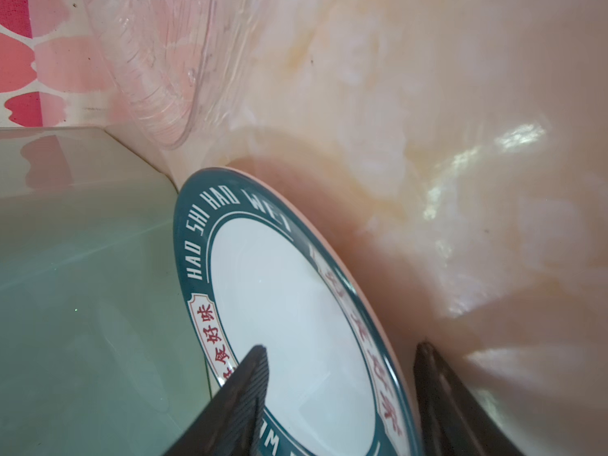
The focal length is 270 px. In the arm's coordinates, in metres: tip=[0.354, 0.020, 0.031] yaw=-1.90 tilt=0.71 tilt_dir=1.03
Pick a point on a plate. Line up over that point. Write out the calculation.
Plate: at (269, 289)
Spot straight below the gripper: (355, 340)
Offset right in the picture ≈ -0.062 m
Offset up in the picture ≈ -0.011 m (measured in the arm's xy plane; from this camera angle, the point appears above the landing spot)
Picture right, in the arm's axes = (cos(yaw), sin(yaw)) = (cos(-1.90), sin(-1.90)) = (-0.323, -0.946)
Picture up, in the arm's axes = (-sin(yaw), cos(yaw)) = (0.946, -0.323)
Move = offset right × picture right + offset up × picture up = -0.062 × (-0.323, -0.946) + (-0.011) × (0.946, -0.323) = (0.010, 0.062) m
Target = tip + move = (0.354, 0.020) + (0.010, 0.062) = (0.364, 0.082) m
Length of the move = √(0.010² + 0.062²) = 0.063 m
Lined up already (within 0.02 m)? 0.063 ≥ 0.02, so no
